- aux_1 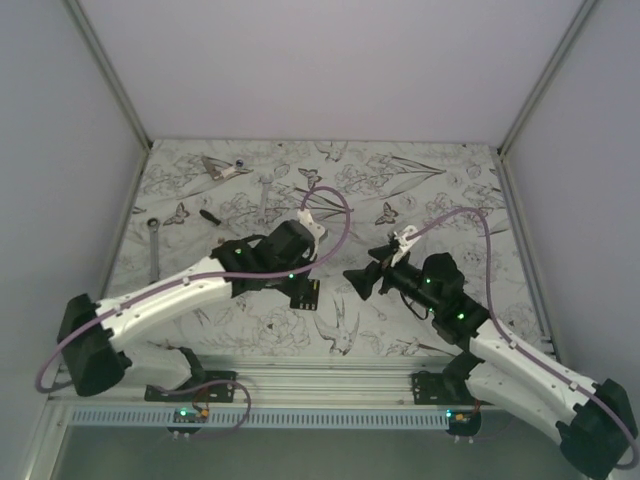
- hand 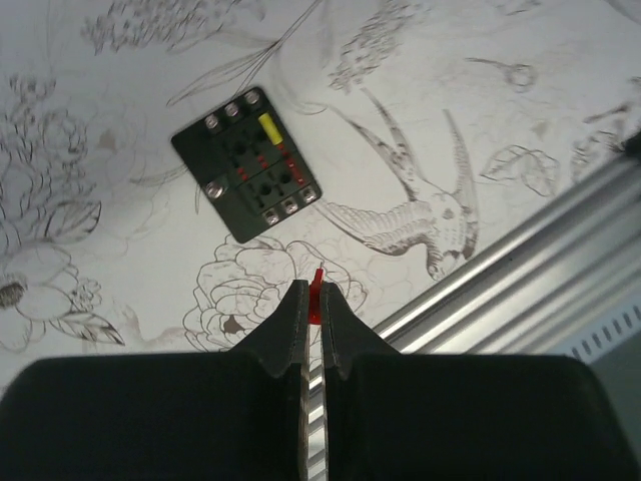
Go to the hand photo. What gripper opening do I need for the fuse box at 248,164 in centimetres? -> 7.0
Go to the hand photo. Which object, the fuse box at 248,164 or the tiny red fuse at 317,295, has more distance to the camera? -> fuse box
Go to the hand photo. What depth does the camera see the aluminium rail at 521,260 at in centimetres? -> 32.1
